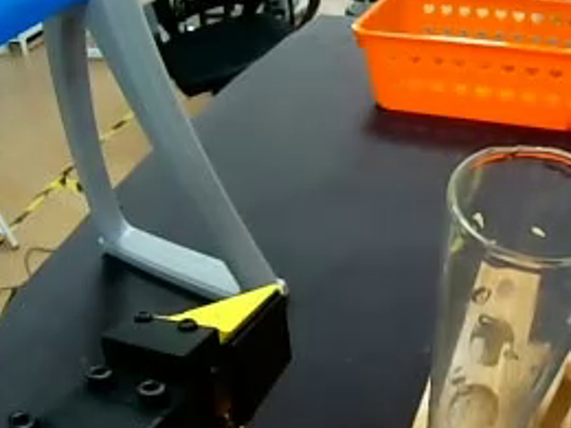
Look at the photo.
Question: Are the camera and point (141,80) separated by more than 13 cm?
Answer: yes

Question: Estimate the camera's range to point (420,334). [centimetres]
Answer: 26.6 cm

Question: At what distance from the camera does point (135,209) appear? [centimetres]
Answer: 40.8 cm

